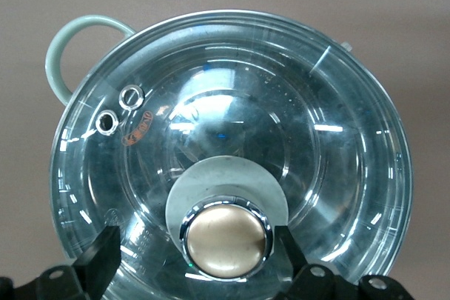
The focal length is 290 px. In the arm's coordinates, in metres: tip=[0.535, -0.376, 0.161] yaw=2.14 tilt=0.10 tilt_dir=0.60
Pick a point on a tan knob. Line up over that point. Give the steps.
Tan knob: at (226, 239)
Going straight down, the gripper lands at: (197, 234)
Error right in the picture ≈ 0.016 m
Error up in the picture ≈ 0.014 m
Picture right, in the arm's axes = (cos(yaw), sin(yaw)) = (cos(2.14), sin(2.14)) = (-0.539, 0.842)
Picture up, in the arm's axes = (-sin(yaw), cos(yaw)) = (-0.842, -0.539)
Move = error right · picture right + error up · picture up = 0.016 · (-0.539, 0.842) + 0.014 · (-0.842, -0.539) = (-0.020, 0.006) m
Target = tip + move = (0.535, -0.376) + (-0.020, 0.006) = (0.515, -0.370) m
Distance to move = √((-0.020)² + 0.006²) = 0.021 m
Lined up before moving (within 0.02 m)? 0.021 ≥ 0.02, so no
